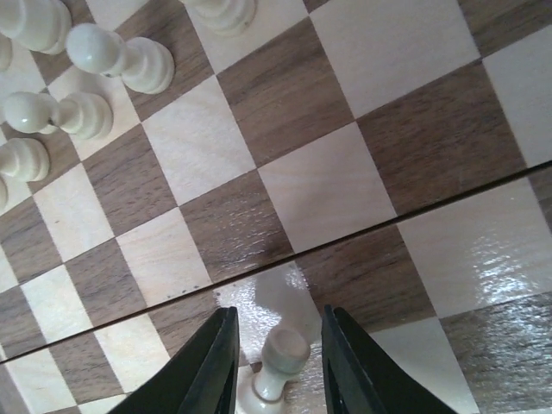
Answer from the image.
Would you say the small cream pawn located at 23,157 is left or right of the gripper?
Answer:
Left.
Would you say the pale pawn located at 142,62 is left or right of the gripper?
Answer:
Left.
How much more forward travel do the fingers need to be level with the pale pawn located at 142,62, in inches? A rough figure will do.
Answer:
Around 1 in.
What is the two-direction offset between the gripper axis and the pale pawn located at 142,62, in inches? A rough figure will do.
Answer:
2 in to the left; 3 in up.
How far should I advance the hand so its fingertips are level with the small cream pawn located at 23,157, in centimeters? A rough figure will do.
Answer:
Around 4 cm.
